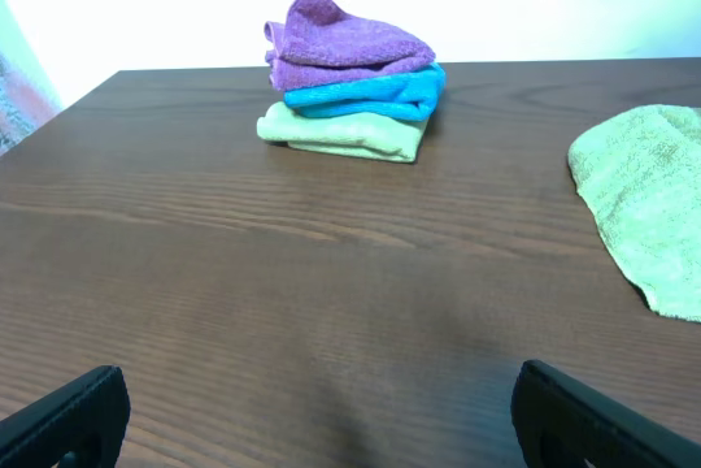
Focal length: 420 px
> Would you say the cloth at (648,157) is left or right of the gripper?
Right.
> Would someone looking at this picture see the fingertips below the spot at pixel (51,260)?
Yes.
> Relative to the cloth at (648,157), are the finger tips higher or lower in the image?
Lower.
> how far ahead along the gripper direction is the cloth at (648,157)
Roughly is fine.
22 centimeters.
